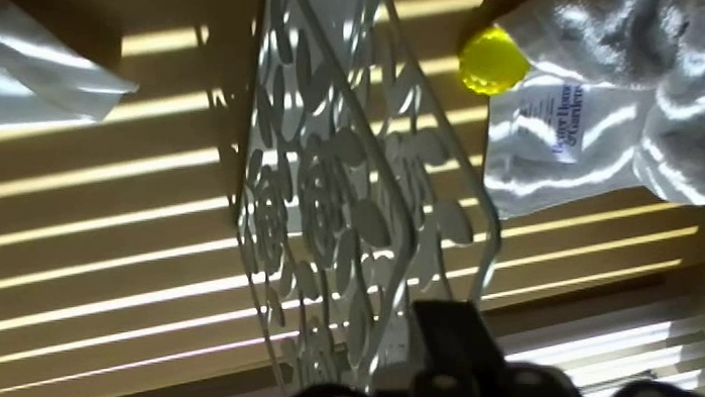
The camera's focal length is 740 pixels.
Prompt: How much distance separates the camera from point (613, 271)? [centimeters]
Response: Approximately 49.9 centimeters

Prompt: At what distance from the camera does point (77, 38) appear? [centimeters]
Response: Approximately 29.0 centimeters

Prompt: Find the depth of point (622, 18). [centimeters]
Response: Approximately 32.5 centimeters

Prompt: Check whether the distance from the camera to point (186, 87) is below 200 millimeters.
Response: No

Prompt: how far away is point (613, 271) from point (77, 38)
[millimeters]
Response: Approximately 367 millimeters

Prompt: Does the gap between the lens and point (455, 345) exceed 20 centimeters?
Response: No

